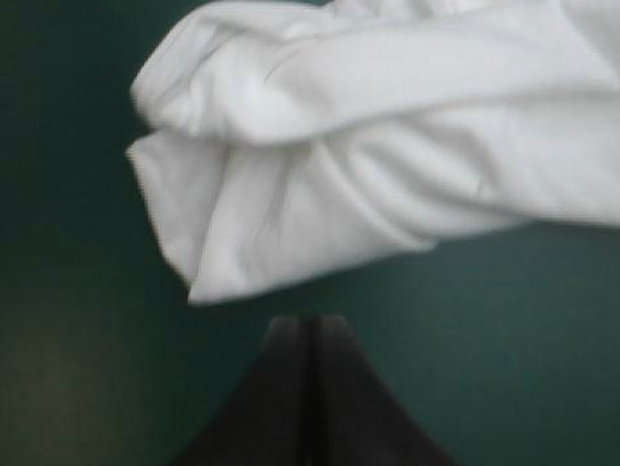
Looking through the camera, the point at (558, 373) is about 284 millimeters away.
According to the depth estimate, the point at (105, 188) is 288 millimeters from the camera.
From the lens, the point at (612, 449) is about 284 millimeters away.
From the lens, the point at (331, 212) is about 272 millimeters away.
